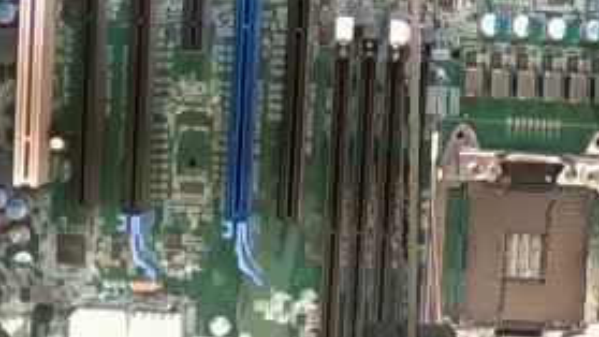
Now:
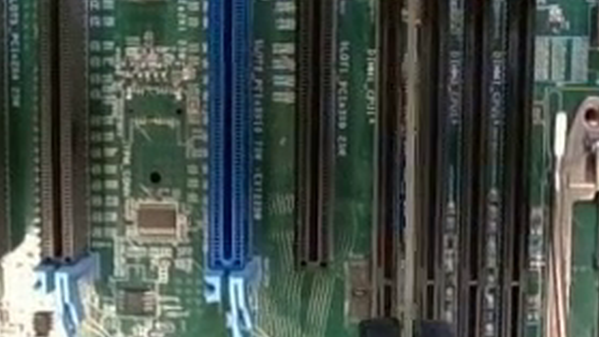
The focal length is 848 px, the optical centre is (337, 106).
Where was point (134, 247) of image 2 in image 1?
[176, 206]
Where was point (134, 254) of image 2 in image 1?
[176, 210]
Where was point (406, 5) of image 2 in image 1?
[350, 65]
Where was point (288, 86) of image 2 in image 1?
[277, 110]
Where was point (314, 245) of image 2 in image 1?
[290, 208]
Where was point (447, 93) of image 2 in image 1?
[373, 118]
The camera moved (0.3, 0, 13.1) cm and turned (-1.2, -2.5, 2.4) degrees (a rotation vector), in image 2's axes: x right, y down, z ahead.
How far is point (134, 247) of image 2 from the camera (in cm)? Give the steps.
Match in image 1: (176, 206)
Lens distortion: small
Corrected for the turn = (176, 206) rotated by (1.2, 2.5, -2.4) degrees = (218, 193)
Disparity in x = 218 - 134 = 84 px
Pixels from centre = 218 - 337 = -119 px
Depth = (focal length * move right - pixels from centre * move ahead) / disparity = (848 * 0.3 - (-119) * 13.1) / 84 = (254.4 - (-1558.9)) / 84 = 1813.3 / 84 = 21.6 cm
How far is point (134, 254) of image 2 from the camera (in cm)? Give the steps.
Match in image 1: (176, 210)
Lens distortion: small
Corrected for the turn = (176, 210) rotated by (1.2, 2.5, -2.4) degrees = (218, 197)
Disparity in x = 218 - 134 = 84 px
Pixels from centre = 218 - 337 = -119 px
Depth = (focal length * move right - pixels from centre * move ahead) / disparity = (848 * 0.3 - (-119) * 13.1) / 84 = (254.4 - (-1558.9)) / 84 = 1813.3 / 84 = 21.6 cm
